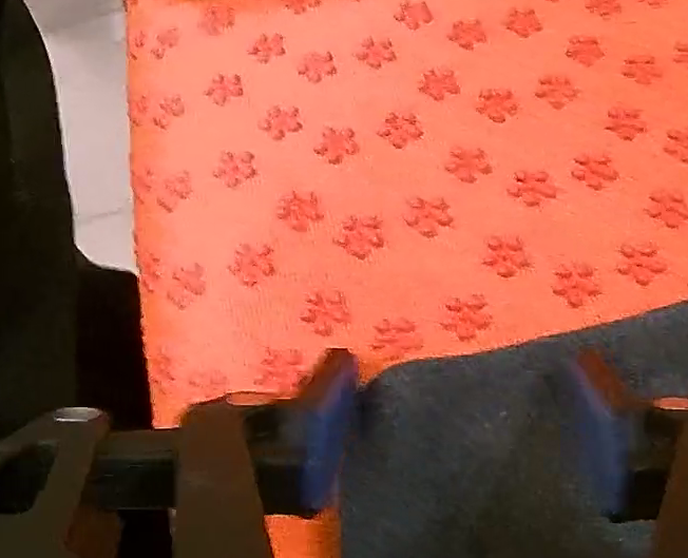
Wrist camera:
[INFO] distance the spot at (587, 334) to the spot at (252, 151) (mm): 105
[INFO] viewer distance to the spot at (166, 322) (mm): 189
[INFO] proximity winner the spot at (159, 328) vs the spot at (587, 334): spot at (587, 334)
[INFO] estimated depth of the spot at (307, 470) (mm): 98
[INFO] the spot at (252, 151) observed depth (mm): 211
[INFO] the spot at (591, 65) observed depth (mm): 212
